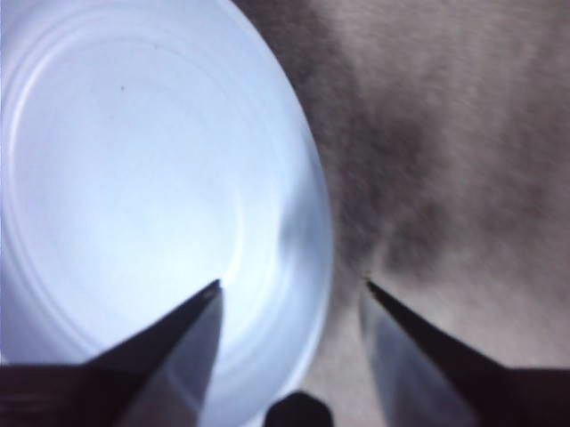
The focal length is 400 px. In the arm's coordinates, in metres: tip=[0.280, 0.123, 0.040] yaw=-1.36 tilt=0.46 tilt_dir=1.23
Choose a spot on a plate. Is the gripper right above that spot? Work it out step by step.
Plate: pixel (134, 195)
Spot straight below the gripper: (327, 280)
Offset right in the picture: about -0.087 m
Offset up in the picture: about 0.028 m
Picture right, in the arm's axes = (cos(yaw), sin(yaw)) = (cos(-1.36), sin(-1.36)) = (0.209, -0.978)
Picture up, in the arm's axes = (-sin(yaw), cos(yaw)) = (0.978, 0.209)
Move = offset right * picture right + offset up * picture up = -0.087 * (0.209, -0.978) + 0.028 * (0.978, 0.209) = (0.009, 0.091) m
New position = tip + move = (0.280, 0.123) + (0.009, 0.091) = (0.289, 0.214) m
Distance to move = sqrt(0.009^2 + 0.091^2) = 0.091 m
Lined up (within 0.02 m)? 0.091 >= 0.02, so no
